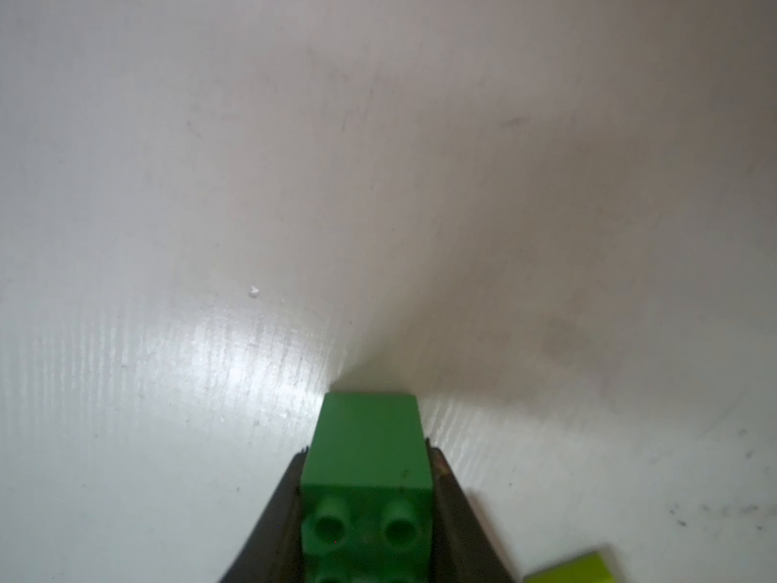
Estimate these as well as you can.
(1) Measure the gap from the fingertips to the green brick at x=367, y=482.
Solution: Estimated at 2.0 cm.
